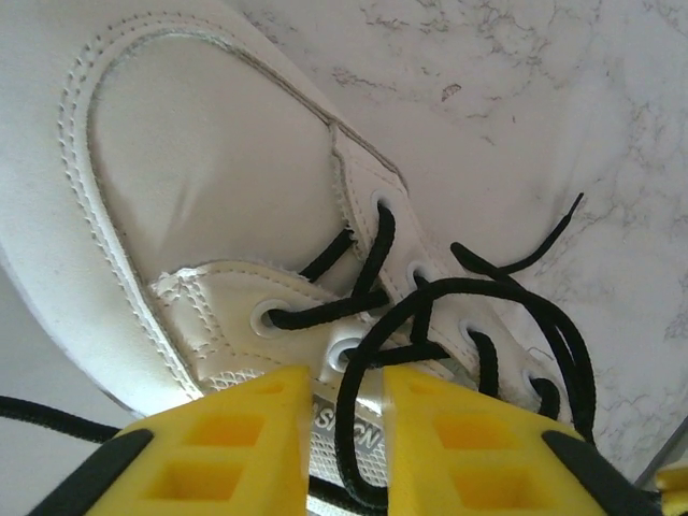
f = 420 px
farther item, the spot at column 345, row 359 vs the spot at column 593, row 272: the spot at column 593, row 272
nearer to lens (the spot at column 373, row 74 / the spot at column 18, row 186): the spot at column 18, row 186
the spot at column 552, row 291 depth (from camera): 9.7 inches
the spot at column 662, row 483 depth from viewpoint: 3.3 inches
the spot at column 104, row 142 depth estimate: 2.9 inches
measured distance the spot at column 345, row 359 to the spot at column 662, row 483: 2.7 inches
